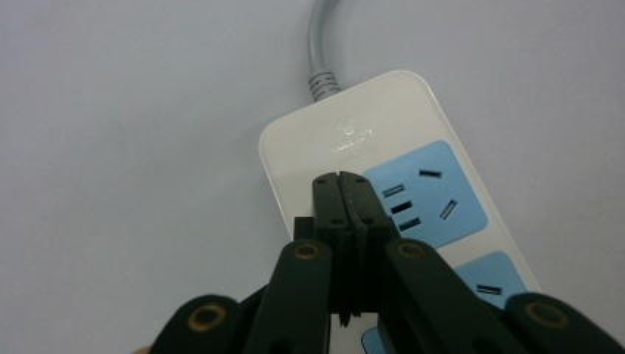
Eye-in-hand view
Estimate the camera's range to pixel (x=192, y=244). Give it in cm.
15.0
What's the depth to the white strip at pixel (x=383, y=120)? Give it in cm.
12.1
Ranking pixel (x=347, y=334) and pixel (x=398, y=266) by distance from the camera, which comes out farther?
pixel (x=347, y=334)
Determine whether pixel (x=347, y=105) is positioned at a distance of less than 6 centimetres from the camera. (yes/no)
no
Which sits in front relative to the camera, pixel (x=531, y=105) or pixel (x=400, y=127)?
pixel (x=400, y=127)
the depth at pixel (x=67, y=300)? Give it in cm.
15.0
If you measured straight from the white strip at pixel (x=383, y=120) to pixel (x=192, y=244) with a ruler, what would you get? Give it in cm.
10.3
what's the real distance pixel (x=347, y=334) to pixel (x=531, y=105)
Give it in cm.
13.1
